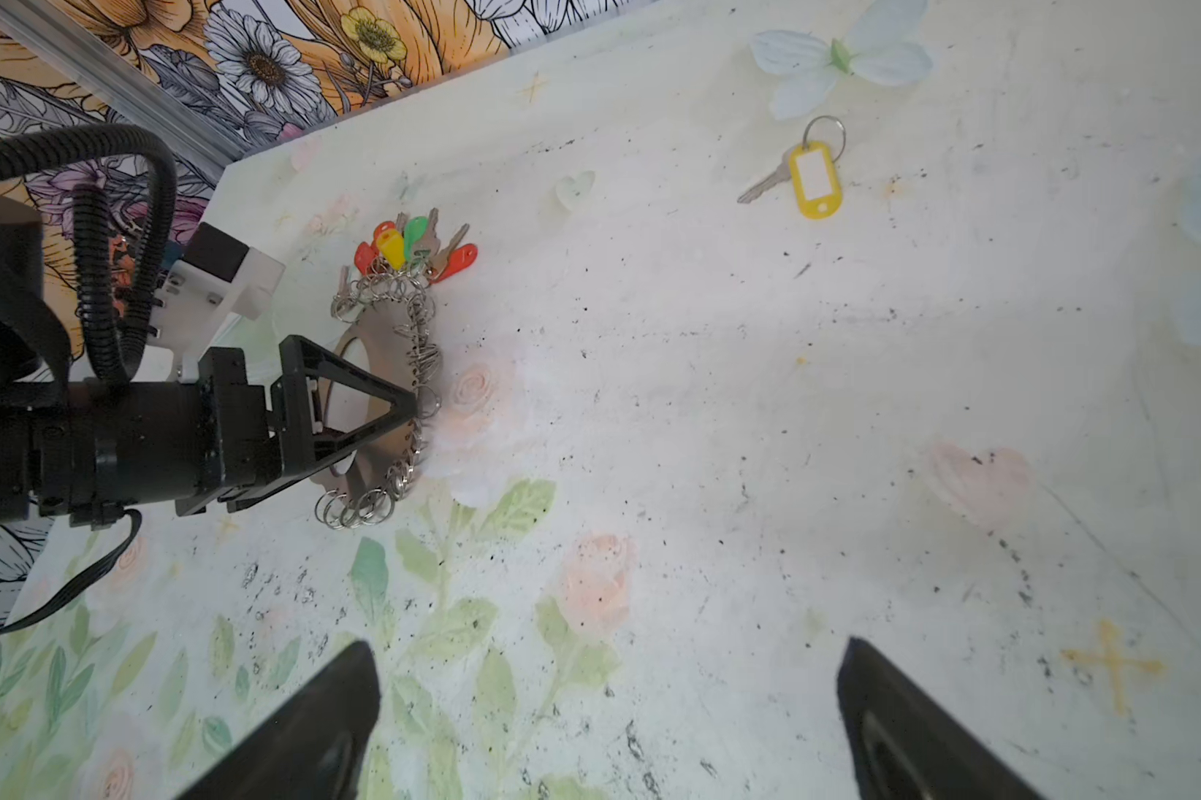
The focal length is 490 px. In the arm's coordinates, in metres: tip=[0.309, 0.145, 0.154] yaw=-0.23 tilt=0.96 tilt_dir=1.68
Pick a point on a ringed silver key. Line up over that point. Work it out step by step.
Ringed silver key: at (778, 174)
Where the gripper would land: (744, 640)
Gap right in the image ~ 0.049 m
Gap up in the image ~ 0.236 m
Image right, in the arm's axes = (cos(yaw), sin(yaw)) = (cos(-0.23), sin(-0.23)) = (0.974, -0.228)
Image up, in the arm's axes = (-sin(yaw), cos(yaw)) = (0.228, 0.974)
Move = gap right * image right + gap up * image up = 0.049 * (0.974, -0.228) + 0.236 * (0.228, 0.974) = (0.102, 0.219) m
Goal = tip + move = (0.309, 0.145) + (0.102, 0.219) = (0.411, 0.364) m
Distance to move = sqrt(0.102**2 + 0.219**2) = 0.242 m
Lined up before the move (within 0.02 m)? 0.242 >= 0.02, so no
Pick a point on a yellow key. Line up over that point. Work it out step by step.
Yellow key: at (389, 244)
Where the gripper would land: (744, 640)
Gap right in the image ~ -0.279 m
Gap up in the image ~ 0.299 m
Image right, in the arm's axes = (cos(yaw), sin(yaw)) = (cos(-0.23), sin(-0.23)) = (0.974, -0.228)
Image up, in the arm's axes = (-sin(yaw), cos(yaw)) = (0.228, 0.974)
Move = gap right * image right + gap up * image up = -0.279 * (0.974, -0.228) + 0.299 * (0.228, 0.974) = (-0.204, 0.355) m
Goal = tip + move = (0.309, 0.145) + (-0.204, 0.355) = (0.105, 0.500) m
Distance to move = sqrt((-0.204)**2 + 0.355**2) = 0.409 m
Lined up before the move (within 0.02 m)? 0.409 >= 0.02, so no
